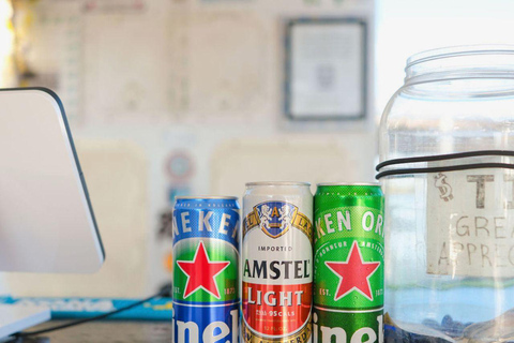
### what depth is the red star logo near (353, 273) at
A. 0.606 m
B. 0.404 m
A

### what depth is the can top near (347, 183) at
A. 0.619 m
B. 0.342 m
A

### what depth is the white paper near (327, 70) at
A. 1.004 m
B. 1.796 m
B

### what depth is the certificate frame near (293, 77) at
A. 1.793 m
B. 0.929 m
A

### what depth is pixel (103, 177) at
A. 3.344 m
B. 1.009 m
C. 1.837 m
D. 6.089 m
C

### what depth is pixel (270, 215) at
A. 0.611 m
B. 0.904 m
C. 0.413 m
A

